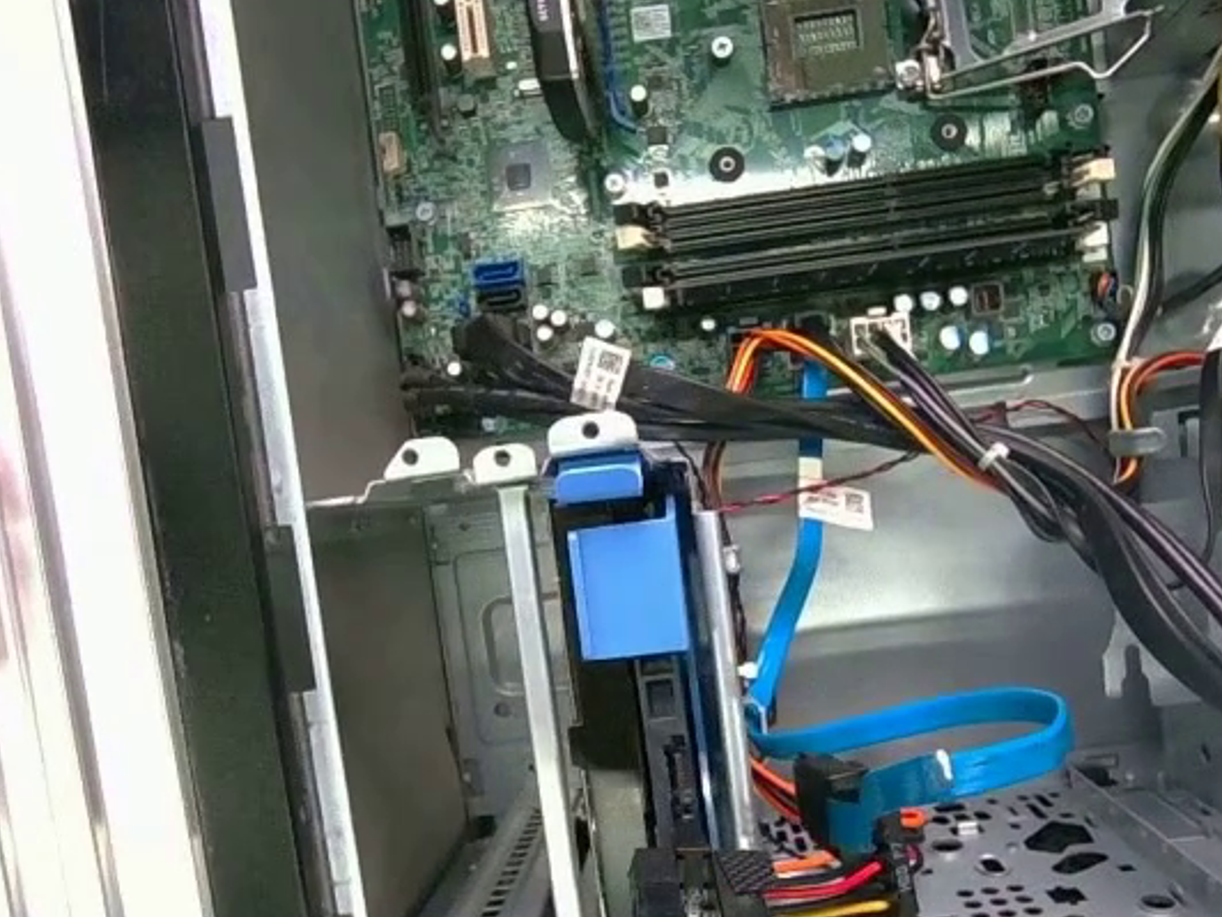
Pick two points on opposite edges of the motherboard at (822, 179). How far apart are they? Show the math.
True size ≈ 24.3 cm
Endpoints: (380, 179), (1110, 179)
Size in the image = 1110 - 380 = 730 px
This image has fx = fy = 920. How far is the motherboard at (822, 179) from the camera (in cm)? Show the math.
Depth = focal length · true size / size in the image = 920 · 24.3 / 730 = 30.6 cm
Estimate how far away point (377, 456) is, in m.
0.27
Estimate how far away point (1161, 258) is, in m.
0.30
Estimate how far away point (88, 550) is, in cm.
35.3
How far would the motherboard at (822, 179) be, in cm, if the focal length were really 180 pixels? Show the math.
Depth = focal length · true size / size in the image = 180 · 24.3 / 730 = 6.0 cm
